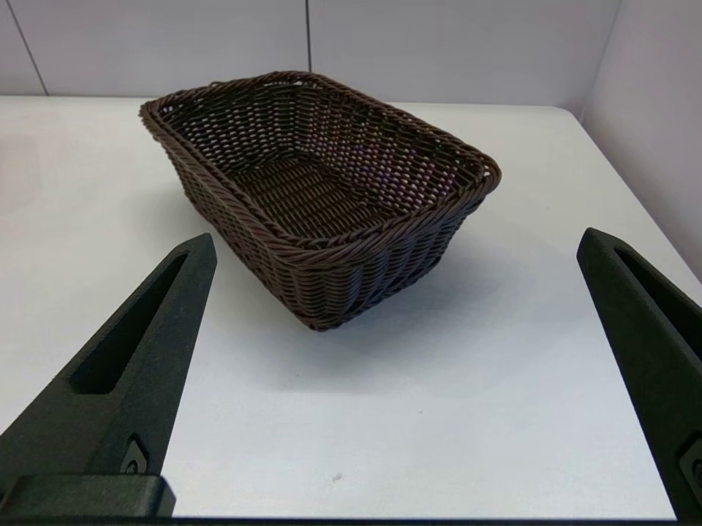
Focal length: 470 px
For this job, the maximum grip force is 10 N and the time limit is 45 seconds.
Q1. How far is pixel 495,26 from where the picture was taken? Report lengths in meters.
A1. 0.616 meters

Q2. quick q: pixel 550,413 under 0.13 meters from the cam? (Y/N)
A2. N

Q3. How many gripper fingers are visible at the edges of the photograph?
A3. Two gripper fingers are visible.

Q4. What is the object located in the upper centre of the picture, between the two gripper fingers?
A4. A dark brown woven basket

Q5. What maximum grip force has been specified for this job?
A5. 10 N

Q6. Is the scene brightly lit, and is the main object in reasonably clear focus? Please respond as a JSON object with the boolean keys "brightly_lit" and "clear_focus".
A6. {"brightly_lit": true, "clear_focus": true}

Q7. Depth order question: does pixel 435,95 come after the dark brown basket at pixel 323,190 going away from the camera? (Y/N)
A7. Y

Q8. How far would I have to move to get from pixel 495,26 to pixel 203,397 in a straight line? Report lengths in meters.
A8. 0.580 meters

